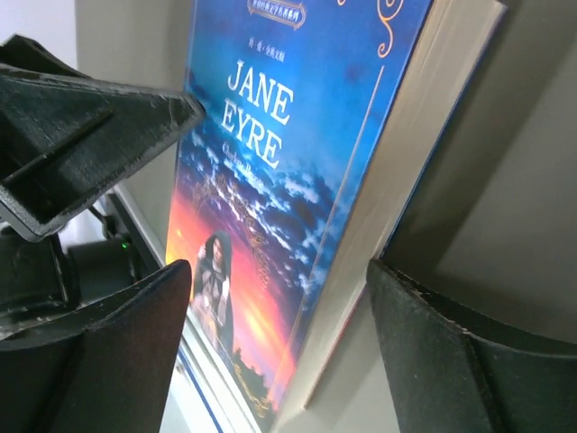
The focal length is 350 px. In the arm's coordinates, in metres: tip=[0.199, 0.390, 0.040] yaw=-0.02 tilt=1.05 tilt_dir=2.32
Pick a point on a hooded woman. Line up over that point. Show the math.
Hooded woman: pixel (211, 286)
Spot straight below the gripper: (285, 266)
Offset right in the image ~ -0.075 m
Offset up in the image ~ -0.035 m
Image right, in the arm's axes = (cos(yaw), sin(yaw)) = (cos(-0.02), sin(-0.02)) = (1.000, -0.020)
Image up, in the arm's axes = (-sin(yaw), cos(yaw)) = (0.020, 1.000)
Move = offset right * image right + offset up * image up = -0.075 * (1.000, -0.020) + (-0.035) * (0.020, 1.000) = (-0.076, -0.034) m
Target = tip + move = (0.199, 0.390) + (-0.076, -0.034) = (0.123, 0.356) m
Distance to move = sqrt((-0.076)**2 + (-0.034)**2) = 0.083 m
Lined up before the move (within 0.02 m)? 0.083 >= 0.02, so no
